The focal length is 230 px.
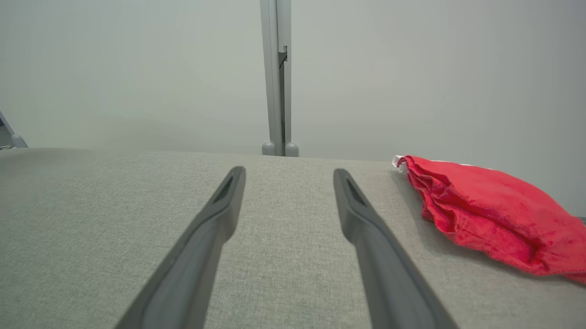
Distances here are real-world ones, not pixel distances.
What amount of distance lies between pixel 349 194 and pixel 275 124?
21.92 inches

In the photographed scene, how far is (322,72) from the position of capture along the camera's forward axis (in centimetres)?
53.7

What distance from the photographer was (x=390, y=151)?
619 millimetres

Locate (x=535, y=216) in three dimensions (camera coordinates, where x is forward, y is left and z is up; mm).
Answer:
(188, -219, -50)

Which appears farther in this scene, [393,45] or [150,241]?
[393,45]

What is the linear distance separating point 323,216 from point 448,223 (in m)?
0.12

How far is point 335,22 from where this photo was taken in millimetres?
479

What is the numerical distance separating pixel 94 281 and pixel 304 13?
554mm

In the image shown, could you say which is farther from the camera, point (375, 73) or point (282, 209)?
point (375, 73)

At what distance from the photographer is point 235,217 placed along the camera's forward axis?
0.09m

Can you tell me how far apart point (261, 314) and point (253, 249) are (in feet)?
0.19

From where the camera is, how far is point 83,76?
0.61 m

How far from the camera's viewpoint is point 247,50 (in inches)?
20.90

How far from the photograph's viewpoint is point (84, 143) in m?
0.74

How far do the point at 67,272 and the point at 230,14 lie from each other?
0.54 meters

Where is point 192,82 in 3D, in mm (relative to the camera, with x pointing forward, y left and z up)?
(586, 265, 210)

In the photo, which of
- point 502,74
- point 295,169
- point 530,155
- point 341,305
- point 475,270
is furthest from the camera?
point 530,155

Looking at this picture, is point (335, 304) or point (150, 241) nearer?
point (335, 304)

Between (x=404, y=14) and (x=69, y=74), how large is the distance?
2.936ft

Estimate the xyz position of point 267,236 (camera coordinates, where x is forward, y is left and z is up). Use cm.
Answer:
(21.9, 2.4, -7.4)

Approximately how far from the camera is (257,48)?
1.729ft

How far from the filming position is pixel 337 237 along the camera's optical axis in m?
0.22

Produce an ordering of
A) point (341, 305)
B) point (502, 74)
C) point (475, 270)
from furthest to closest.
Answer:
point (502, 74), point (475, 270), point (341, 305)
